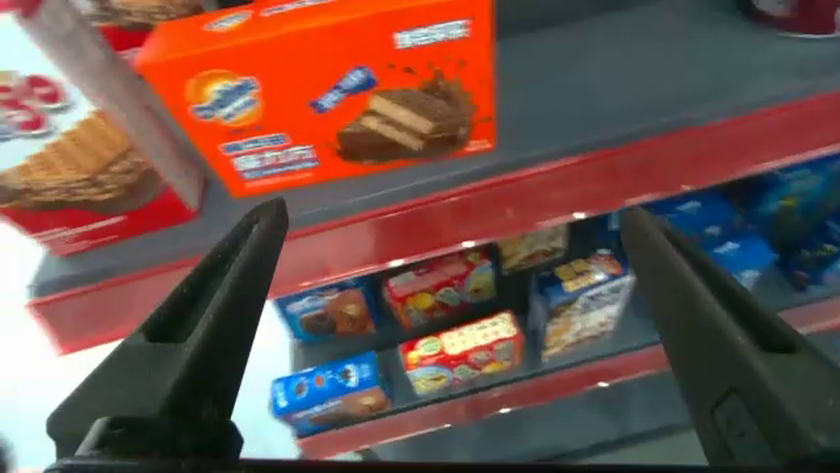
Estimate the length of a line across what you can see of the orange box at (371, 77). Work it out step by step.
Physical size ≈ 14.7 cm
Endpoints: (173, 113), (492, 56)
Apparent size = √((492 − 173)² + (113 − 56)²) = 324 px
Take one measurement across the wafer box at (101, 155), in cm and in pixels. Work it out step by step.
Physical size ≈ 11.1 cm
Endpoints: (101, 38), (101, 243)
Apparent size = 243 − 38 = 205 px
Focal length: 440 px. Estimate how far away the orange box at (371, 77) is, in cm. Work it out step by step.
Depth = focal length × physical size / apparent size = 440 × 14.7 / 324 = 20.0 cm
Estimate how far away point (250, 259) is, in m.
0.105
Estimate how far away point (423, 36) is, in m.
0.178
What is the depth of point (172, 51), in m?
0.179
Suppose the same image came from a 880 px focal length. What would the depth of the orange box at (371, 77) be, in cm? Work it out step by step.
Depth = focal length × physical size / apparent size = 880 × 14.7 / 324 = 39.9 cm
